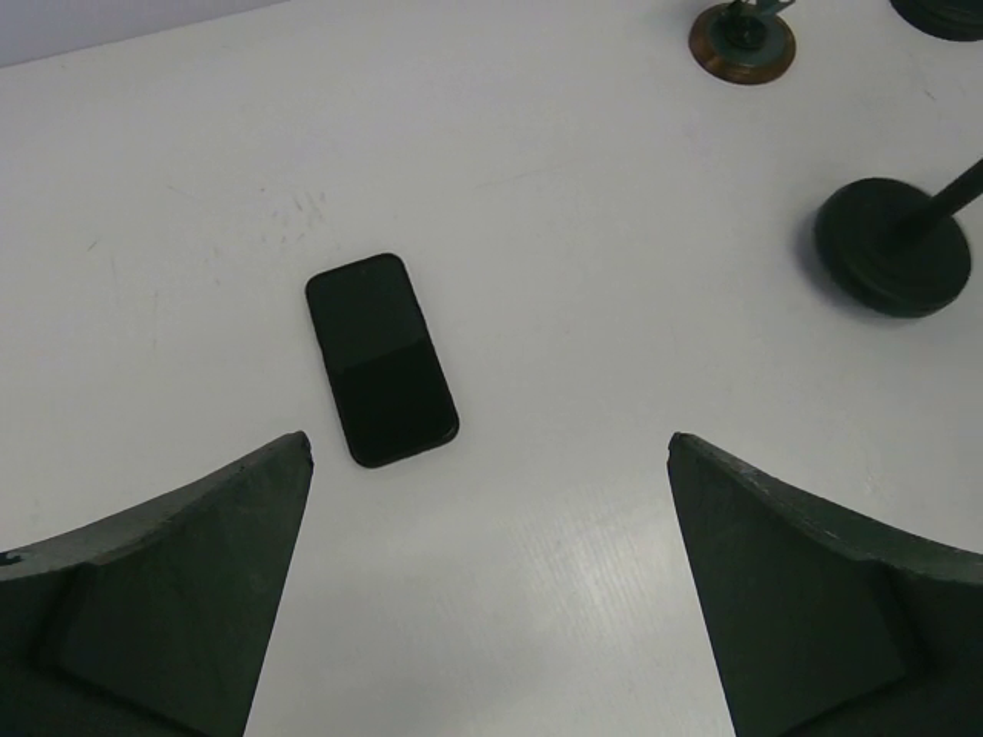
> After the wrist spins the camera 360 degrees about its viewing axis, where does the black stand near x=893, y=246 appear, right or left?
right
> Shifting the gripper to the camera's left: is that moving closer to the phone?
yes
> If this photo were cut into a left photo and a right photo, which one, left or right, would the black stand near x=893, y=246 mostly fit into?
right
